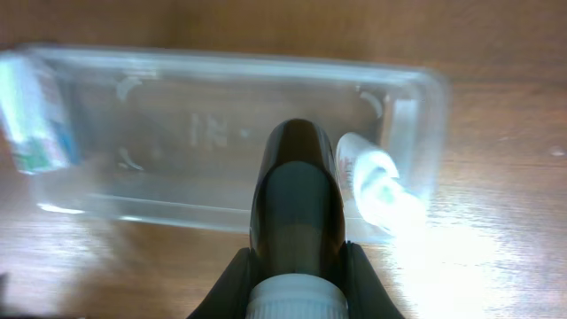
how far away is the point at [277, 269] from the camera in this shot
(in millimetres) About 72 mm
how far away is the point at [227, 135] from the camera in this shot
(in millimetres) About 321 mm
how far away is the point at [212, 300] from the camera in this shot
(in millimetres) About 62 mm
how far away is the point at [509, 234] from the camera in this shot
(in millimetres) About 320 mm
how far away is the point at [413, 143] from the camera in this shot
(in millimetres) About 309 mm
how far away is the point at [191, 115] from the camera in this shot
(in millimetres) About 320 mm
